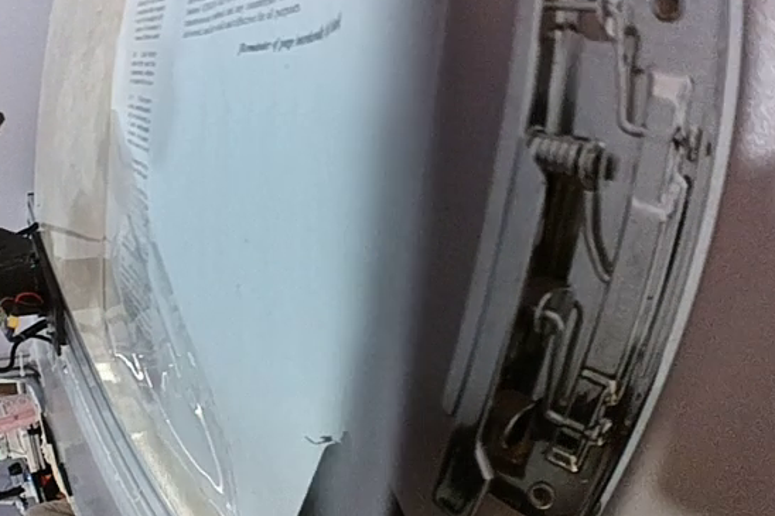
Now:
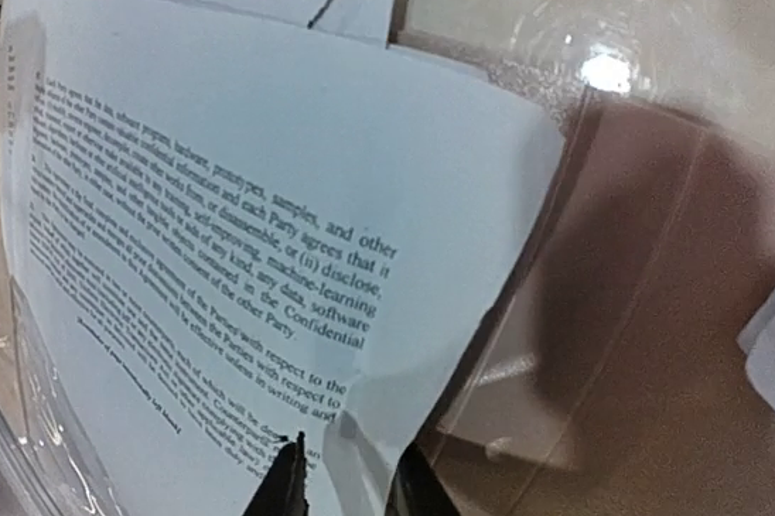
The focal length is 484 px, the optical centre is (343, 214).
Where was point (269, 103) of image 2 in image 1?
out of view
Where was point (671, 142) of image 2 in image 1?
out of view
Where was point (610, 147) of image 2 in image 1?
out of view
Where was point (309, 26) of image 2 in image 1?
out of view
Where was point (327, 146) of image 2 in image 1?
out of view
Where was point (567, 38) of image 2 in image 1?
out of view
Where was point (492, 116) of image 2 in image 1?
out of view
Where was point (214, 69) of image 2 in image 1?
out of view
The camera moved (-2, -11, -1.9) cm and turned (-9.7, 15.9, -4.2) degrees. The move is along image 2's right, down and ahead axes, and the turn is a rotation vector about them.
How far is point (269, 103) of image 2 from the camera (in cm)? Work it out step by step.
In image 1: out of view, so can't triangulate
Depth by eye ≈ 11.1 cm
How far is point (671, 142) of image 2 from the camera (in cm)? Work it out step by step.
In image 1: out of view, so can't triangulate
Depth by eye ≈ 7.0 cm
